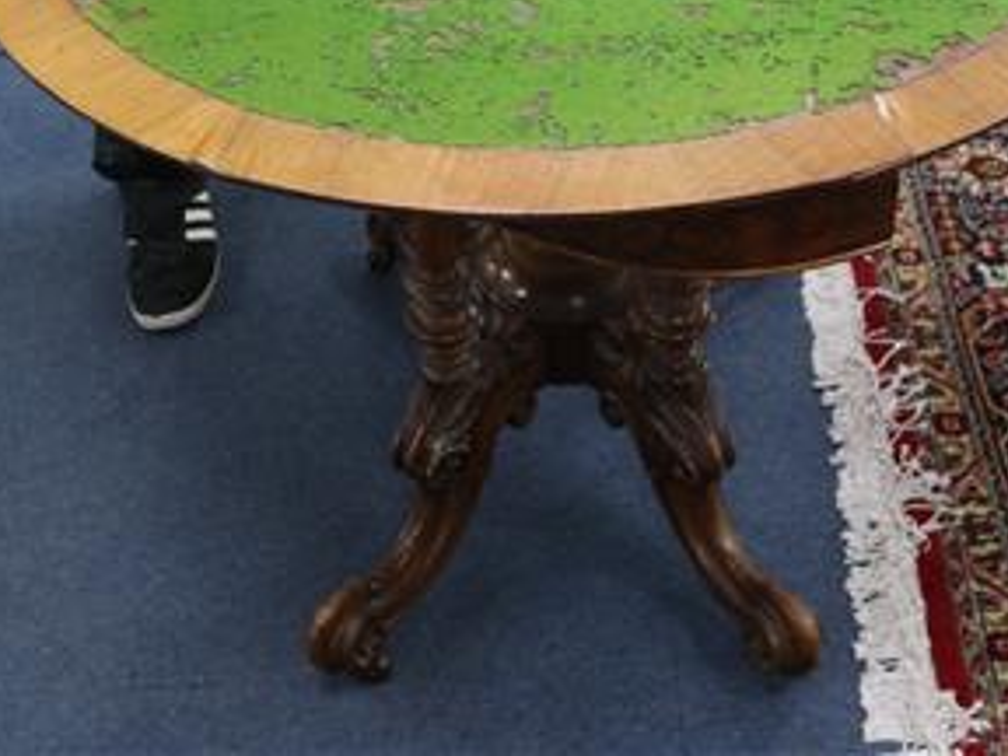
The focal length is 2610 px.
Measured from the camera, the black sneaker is 2.93 m away.
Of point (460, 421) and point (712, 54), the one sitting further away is point (460, 421).
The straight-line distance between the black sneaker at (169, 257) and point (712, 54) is 1.08 m.
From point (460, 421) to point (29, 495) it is 0.53 m.
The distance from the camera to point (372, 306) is 2.98 m.
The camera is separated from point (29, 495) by 2.73 m.
